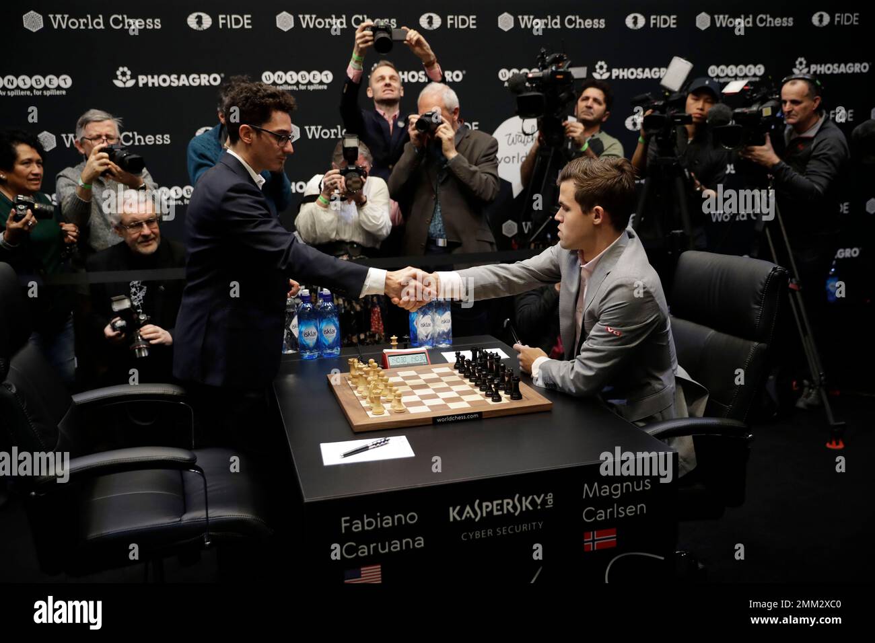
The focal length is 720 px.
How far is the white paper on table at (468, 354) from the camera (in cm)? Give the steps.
Edge pixels: (443, 357), (506, 353)
True span ≈ 23.7 cm
Apparent span = √((506 - 443)² + (357 - 353)²) = 63 px
Distance from the camera = focal length · true span / apparent span = 720 · 23.7 / 63 = 270.9 cm
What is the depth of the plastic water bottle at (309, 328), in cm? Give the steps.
Edge pixels: (305, 288), (309, 359)
True span ≈ 28.3 cm
Apparent span = √((309 - 305)² + (359 - 288)²) = 71 px
Distance from the camera = focal length · true span / apparent span = 720 · 28.3 / 71 = 287.0 cm
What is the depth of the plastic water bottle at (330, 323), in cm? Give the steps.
Edge pixels: (327, 289), (330, 358)
True span ≈ 28.0 cm
Apparent span = √((330 - 327)² + (358 - 289)²) = 69 px
Distance from the camera = focal length · true span / apparent span = 720 · 28.0 / 69 = 292.2 cm
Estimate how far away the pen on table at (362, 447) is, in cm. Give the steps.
Edge pixels: (341, 456), (389, 439)
True span ≈ 13.1 cm
Apparent span = √((389 - 341)² + (456 - 439)²) = 51 px
Distance from the camera = focal length · true span / apparent span = 720 · 13.1 / 51 = 184.9 cm
